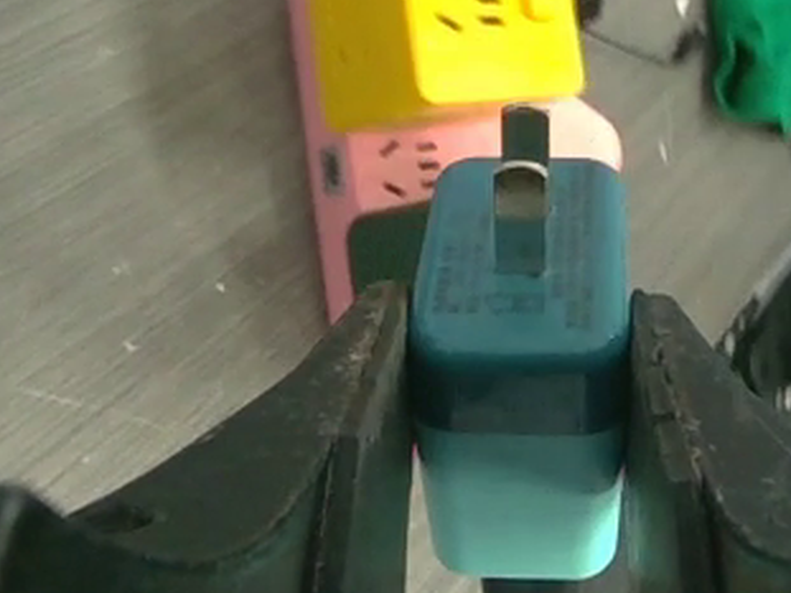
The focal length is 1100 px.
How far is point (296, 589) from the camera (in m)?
0.066
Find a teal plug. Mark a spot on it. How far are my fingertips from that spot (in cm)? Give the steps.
Where the fingertips would meet: pixel (510, 302), depth ≈ 14.9 cm
Teal plug: pixel (517, 296), depth ≈ 12.9 cm
Ahead = object depth - fingertip depth = 12.9 - 14.9 = -2.0 cm
Right of the fingertips ≈ 0.1 cm
Down from the fingertips ≈ -0.3 cm
Straight-line distance = √(ahead² + right² + down²) = √((-2.0)² + 0.1² + (-0.3)²) = 2.0 cm
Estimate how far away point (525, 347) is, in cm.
12.3
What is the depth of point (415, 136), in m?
0.364
